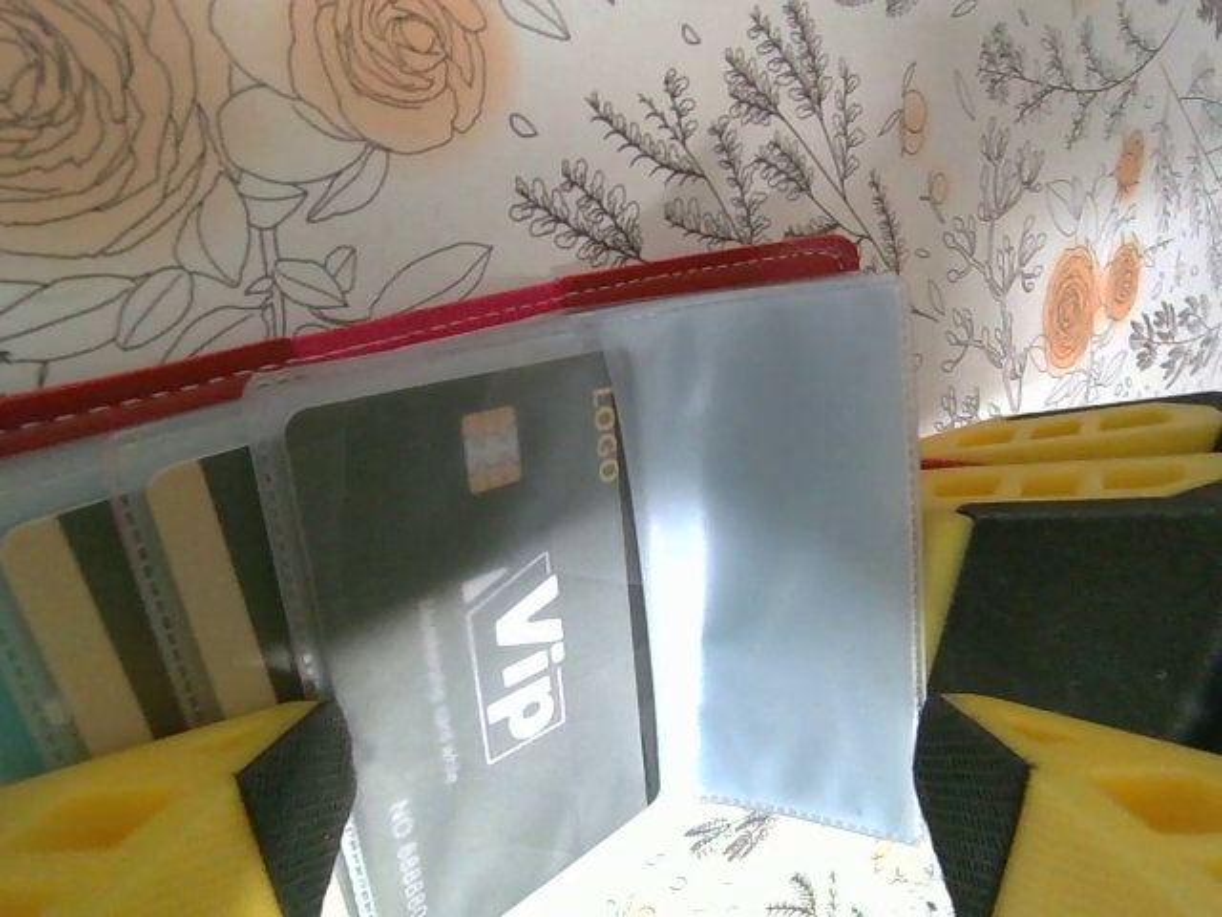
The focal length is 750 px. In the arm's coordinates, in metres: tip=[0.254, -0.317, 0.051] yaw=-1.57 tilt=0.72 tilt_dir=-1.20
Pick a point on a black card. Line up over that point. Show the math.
Black card: at (480, 652)
Going straight down, the gripper lands at: (529, 664)
Error right in the picture ~ -0.008 m
Error up in the picture ~ 0.005 m
Picture right, in the arm's axes = (cos(yaw), sin(yaw)) = (cos(-1.57), sin(-1.57)) = (0.001, -1.000)
Picture up, in the arm's axes = (-sin(yaw), cos(yaw)) = (1.000, 0.001)
Move = error right * picture right + error up * picture up = -0.008 * (0.001, -1.000) + 0.005 * (1.000, 0.001) = (0.005, 0.008) m
New position = tip + move = (0.254, -0.317) + (0.005, 0.008) = (0.259, -0.309) m
Length of the move = sqrt(0.005**2 + 0.008**2) = 0.009 m
Lined up to begin with (within 0.02 m)? 0.009 < 0.02, so yes
